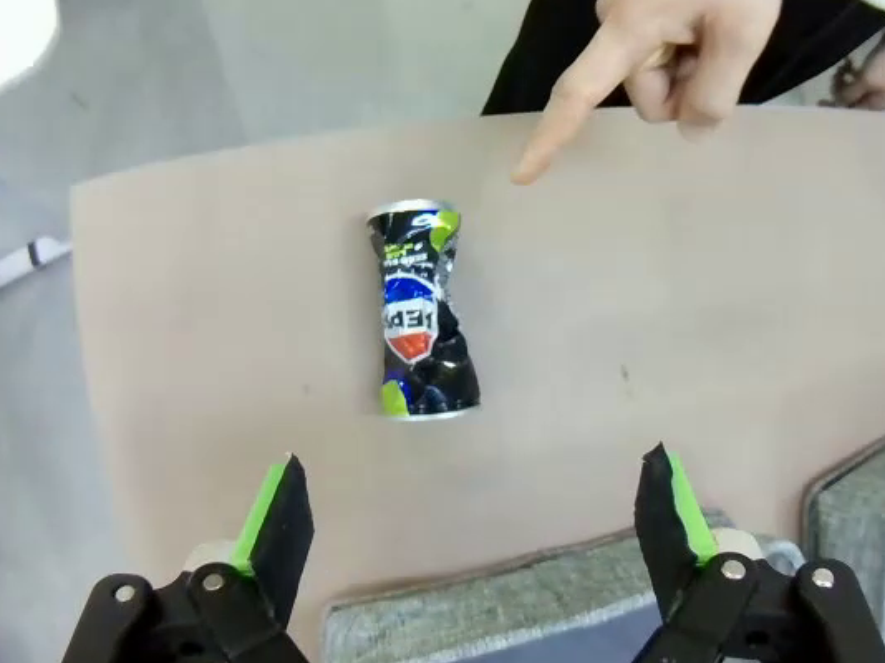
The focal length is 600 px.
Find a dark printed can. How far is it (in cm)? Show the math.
Pixel: (428, 372)
Endpoints: (415, 202), (431, 416)
Size in pixels = sqrt((431 - 415)**2 + (416 - 202)**2) = 215 px
Actual size ~ 10.7 cm
Distance from the camera = focal length * actual size / size in pixels = 600 * 10.7 / 215 = 29.9 cm
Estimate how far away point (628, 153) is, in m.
0.373
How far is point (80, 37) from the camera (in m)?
1.154
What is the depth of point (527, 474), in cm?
34.6
